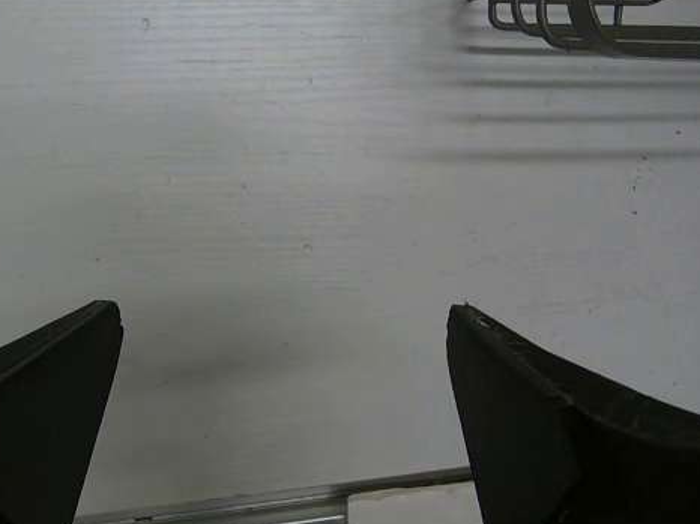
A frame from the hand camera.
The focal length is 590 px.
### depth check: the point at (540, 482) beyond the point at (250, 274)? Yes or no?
no

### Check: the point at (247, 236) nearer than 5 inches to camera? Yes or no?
no

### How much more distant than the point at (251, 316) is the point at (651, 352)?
The point at (651, 352) is 2.5 inches farther back.

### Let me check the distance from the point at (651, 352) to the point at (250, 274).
I get 9.3 inches.

